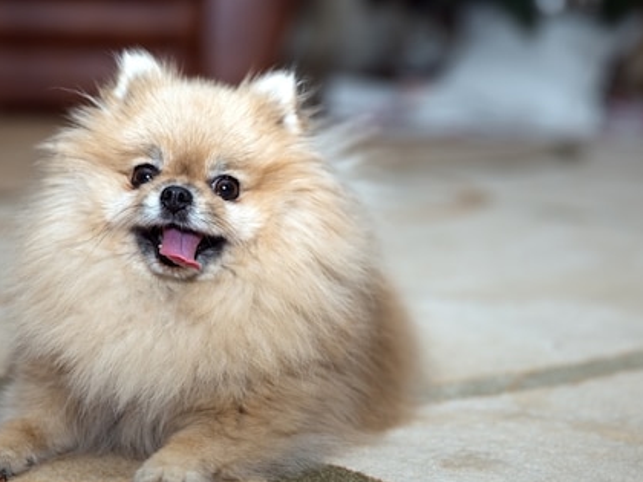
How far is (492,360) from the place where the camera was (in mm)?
1882

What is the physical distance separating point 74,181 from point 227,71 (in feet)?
10.8

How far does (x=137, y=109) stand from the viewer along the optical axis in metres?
1.46

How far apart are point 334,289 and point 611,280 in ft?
4.07

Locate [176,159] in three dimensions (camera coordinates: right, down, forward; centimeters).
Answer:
(-18, -10, 139)

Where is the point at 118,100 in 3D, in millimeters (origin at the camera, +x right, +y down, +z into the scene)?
(-271, -188, 1497)

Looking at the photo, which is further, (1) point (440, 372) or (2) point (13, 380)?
(1) point (440, 372)

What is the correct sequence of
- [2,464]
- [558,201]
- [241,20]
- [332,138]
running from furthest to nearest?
[241,20] > [558,201] > [332,138] > [2,464]

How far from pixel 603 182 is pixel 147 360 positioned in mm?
2673

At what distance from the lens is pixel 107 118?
147cm

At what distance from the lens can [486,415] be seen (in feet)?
5.23

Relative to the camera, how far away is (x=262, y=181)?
56.1 inches

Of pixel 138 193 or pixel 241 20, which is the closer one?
pixel 138 193

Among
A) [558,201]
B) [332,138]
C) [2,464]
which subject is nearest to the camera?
[2,464]

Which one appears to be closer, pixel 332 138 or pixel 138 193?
pixel 138 193

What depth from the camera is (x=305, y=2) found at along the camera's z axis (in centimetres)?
535

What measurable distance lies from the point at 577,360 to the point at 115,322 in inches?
33.6

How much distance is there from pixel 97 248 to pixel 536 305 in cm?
112

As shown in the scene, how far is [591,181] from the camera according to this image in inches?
148

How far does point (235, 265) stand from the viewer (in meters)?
1.39

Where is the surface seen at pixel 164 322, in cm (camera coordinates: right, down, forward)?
(-19, 10, 138)

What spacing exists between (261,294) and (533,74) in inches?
156

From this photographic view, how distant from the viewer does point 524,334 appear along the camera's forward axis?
6.70 ft
